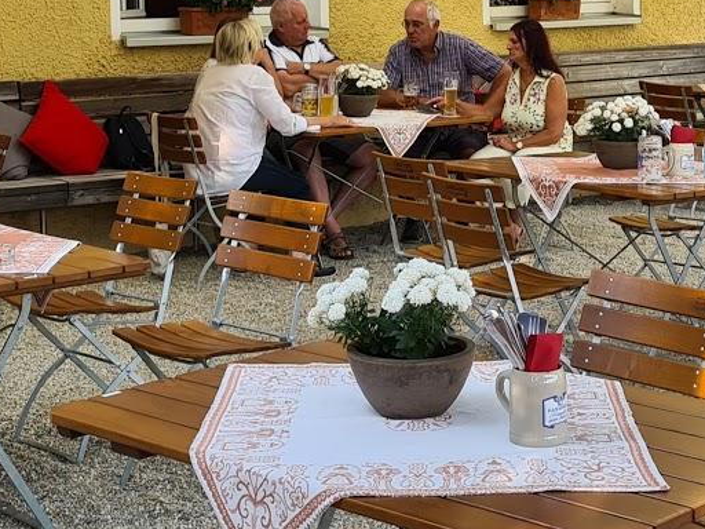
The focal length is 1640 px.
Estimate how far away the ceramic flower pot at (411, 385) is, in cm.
320.9
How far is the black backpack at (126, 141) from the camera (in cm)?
933.6
